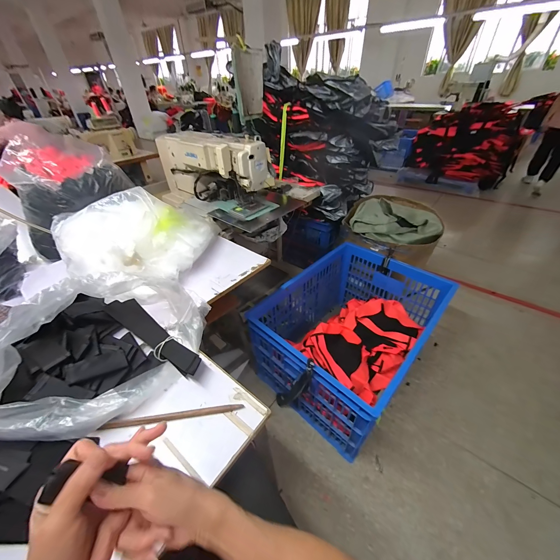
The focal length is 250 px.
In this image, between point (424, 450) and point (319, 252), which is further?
point (319, 252)

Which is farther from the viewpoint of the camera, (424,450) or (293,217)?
(293,217)

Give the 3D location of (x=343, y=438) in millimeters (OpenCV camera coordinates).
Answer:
(255, 641, 999)

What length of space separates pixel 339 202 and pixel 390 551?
1601 mm

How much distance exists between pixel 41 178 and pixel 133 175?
1.790m

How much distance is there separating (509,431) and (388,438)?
569mm

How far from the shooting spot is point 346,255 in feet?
4.929

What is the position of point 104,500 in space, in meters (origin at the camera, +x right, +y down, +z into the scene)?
(-0.166, 0.209, 0.234)

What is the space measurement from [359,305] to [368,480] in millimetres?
788

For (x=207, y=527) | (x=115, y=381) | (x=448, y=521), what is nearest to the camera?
(x=207, y=527)

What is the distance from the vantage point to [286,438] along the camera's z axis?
1128mm

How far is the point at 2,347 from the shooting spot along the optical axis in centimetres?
45.1

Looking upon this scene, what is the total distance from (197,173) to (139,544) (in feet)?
3.732

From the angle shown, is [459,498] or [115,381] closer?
[115,381]

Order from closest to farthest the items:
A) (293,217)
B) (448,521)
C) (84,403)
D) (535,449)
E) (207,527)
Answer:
(207,527) < (84,403) < (448,521) < (535,449) < (293,217)

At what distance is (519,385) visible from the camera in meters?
1.185

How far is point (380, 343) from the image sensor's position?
1.248 metres

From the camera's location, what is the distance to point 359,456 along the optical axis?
105.8 cm

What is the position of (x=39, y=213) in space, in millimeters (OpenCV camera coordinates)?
(-815, -226, 837)

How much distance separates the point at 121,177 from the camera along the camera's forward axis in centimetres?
97.4

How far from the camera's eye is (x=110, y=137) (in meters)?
2.002

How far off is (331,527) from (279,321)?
80.6cm

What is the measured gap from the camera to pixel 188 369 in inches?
20.67
